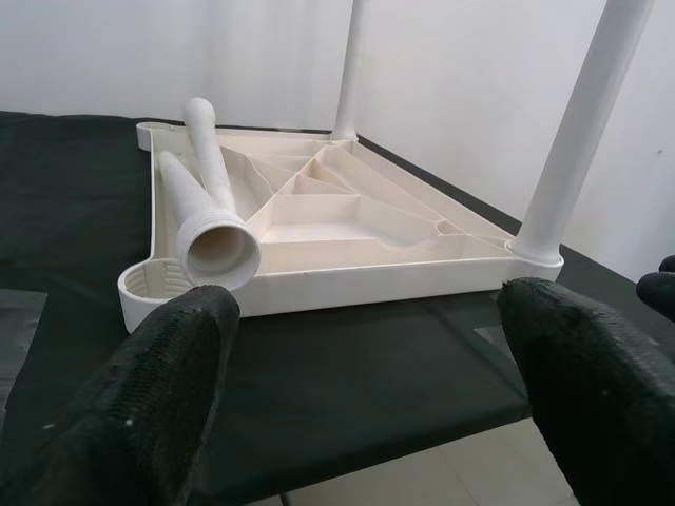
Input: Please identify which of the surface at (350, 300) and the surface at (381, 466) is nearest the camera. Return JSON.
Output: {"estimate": "surface at (381, 466)"}
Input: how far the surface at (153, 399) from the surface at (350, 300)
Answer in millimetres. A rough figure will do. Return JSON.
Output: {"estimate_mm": 255}
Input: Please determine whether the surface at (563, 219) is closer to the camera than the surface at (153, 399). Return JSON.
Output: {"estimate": false}
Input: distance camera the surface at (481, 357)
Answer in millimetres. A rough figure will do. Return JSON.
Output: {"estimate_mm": 305}
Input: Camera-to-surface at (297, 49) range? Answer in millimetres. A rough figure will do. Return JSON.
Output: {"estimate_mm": 861}
